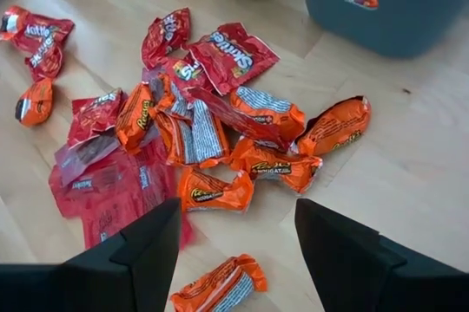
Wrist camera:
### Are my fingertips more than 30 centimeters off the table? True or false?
false

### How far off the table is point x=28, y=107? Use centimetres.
roughly 2 centimeters

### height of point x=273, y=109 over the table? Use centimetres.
roughly 2 centimeters

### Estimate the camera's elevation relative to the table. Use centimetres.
roughly 23 centimeters

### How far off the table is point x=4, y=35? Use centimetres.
roughly 2 centimeters

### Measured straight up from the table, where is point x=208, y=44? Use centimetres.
roughly 2 centimeters

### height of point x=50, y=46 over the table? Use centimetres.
roughly 2 centimeters

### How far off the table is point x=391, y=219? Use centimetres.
roughly 0 centimeters

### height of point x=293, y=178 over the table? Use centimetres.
roughly 2 centimeters

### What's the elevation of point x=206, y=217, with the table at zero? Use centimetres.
roughly 0 centimeters

